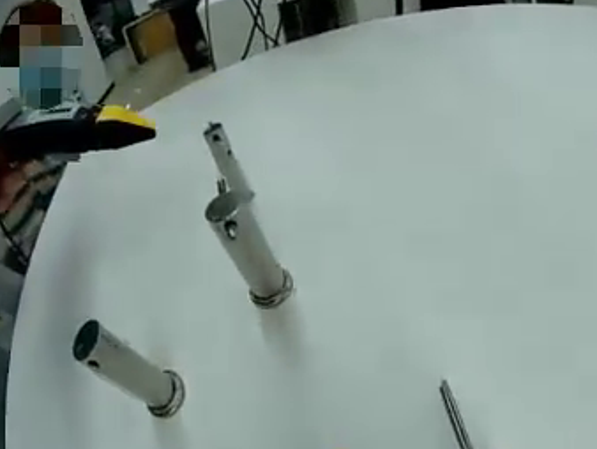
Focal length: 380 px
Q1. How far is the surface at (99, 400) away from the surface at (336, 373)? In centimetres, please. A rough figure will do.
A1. 15 centimetres

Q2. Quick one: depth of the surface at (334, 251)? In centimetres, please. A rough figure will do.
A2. 21 centimetres

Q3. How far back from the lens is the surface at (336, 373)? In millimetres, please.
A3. 160 millimetres

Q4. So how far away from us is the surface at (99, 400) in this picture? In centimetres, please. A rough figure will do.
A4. 19 centimetres

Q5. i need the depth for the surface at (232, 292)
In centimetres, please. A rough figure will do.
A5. 22 centimetres

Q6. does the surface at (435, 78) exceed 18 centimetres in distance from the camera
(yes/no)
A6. Yes

